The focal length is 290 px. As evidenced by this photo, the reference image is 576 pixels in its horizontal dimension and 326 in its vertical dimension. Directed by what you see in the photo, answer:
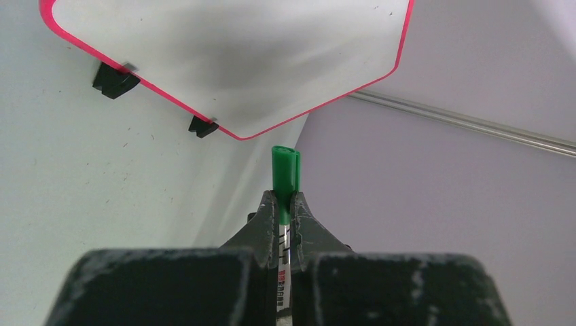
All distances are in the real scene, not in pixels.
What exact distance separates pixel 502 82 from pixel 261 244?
92.7 cm

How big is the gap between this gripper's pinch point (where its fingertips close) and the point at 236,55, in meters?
0.191

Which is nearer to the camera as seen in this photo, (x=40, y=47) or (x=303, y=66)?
(x=40, y=47)

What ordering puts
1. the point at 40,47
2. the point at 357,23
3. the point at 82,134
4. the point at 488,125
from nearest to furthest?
the point at 40,47, the point at 82,134, the point at 357,23, the point at 488,125

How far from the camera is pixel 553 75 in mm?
720

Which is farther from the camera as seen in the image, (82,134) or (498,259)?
(498,259)

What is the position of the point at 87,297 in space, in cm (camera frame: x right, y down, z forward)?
(-2.2, 1.5, 3.1)

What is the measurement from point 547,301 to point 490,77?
1.884 ft

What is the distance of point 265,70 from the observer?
1.077 feet

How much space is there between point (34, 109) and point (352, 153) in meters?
0.788

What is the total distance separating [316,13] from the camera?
0.270 metres

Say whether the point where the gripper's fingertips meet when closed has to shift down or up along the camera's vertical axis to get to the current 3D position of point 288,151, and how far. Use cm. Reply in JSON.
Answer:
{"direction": "up", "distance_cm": 2.5}

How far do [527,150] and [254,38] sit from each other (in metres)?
0.889

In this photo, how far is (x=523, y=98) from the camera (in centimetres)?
77.3

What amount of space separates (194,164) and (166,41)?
226mm

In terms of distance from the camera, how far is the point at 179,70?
27.6cm

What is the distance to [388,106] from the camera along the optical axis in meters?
0.919

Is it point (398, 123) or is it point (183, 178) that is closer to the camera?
point (183, 178)

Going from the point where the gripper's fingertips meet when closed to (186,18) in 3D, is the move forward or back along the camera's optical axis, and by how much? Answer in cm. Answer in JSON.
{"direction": "forward", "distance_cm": 7.4}

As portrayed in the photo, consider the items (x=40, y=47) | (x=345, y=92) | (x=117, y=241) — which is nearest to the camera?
(x=40, y=47)

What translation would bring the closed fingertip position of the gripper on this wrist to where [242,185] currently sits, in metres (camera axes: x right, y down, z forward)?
(-0.101, 0.029, 0.477)

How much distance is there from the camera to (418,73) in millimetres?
844

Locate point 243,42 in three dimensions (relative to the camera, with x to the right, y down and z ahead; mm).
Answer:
(-43, -112, 271)

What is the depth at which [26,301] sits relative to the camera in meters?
0.259

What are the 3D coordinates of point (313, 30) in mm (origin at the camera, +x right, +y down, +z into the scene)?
(23, -133, 290)

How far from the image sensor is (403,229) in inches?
31.78

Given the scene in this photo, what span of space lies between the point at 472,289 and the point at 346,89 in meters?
0.443
